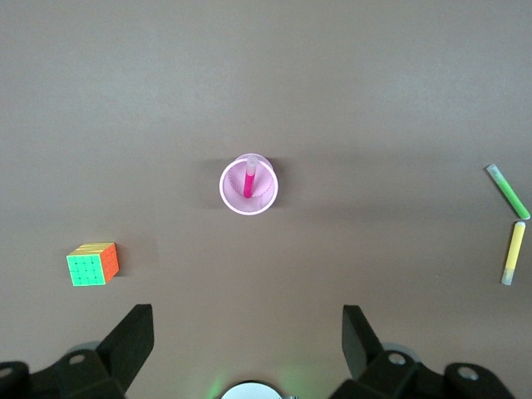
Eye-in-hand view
The gripper should point straight at the pink cup at 233,188. How far must it move in each in-plane direction?
Left: 54 millimetres; up: 52 millimetres.
Tell me how much farther the gripper must advance to line up with the pink cup at 233,188.
432 millimetres.
